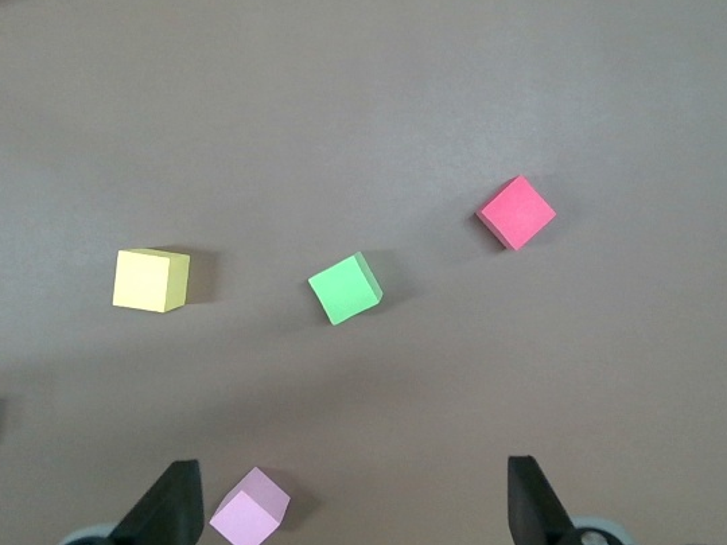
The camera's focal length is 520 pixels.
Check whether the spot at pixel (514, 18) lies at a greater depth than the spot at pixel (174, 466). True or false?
true
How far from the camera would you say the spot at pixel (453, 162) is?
24.2 in
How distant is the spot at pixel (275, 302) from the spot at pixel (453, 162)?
10.8 in
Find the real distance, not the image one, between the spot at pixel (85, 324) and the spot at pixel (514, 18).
25.4 in
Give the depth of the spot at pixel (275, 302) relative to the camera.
25.6 in
